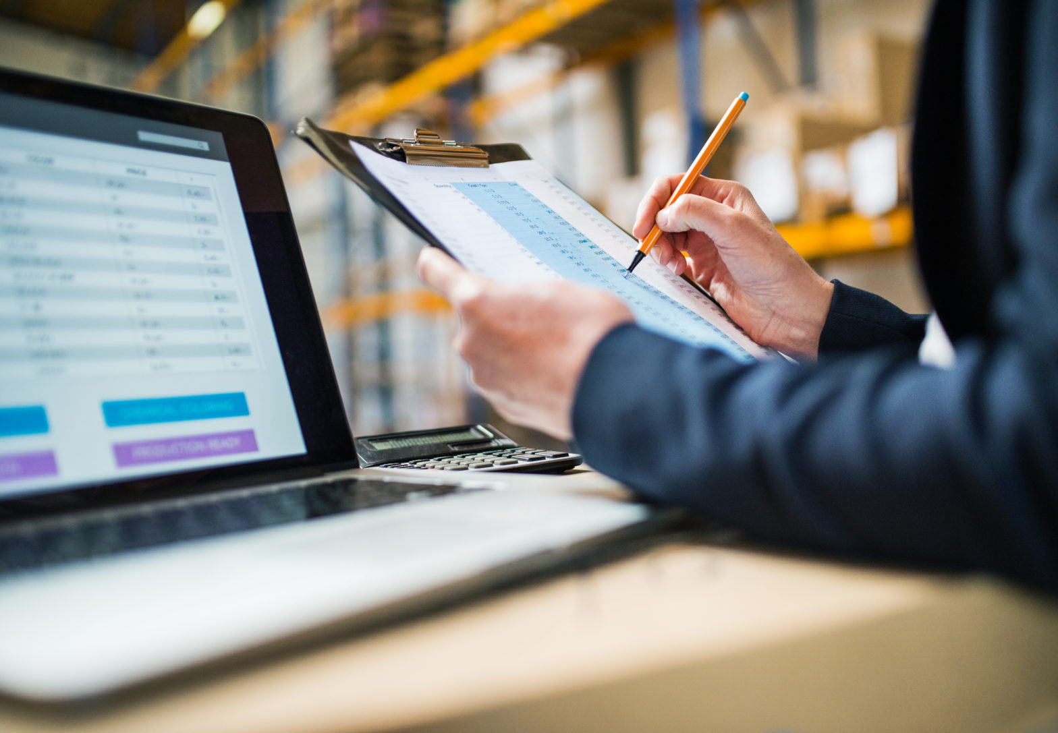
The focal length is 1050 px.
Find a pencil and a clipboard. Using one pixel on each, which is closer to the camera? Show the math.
Pencil: at (694, 172), depth ≈ 74.4 cm
Clipboard: at (519, 228), depth ≈ 64.3 cm
Depths: 64.3 < 74.4
Answer: clipboard
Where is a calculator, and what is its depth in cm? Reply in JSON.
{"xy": [458, 450], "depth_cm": 72.4}
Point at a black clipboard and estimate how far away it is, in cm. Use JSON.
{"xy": [404, 154], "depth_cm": 66.1}
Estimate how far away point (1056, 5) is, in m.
0.44
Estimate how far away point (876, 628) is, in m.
0.39
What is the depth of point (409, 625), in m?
0.39
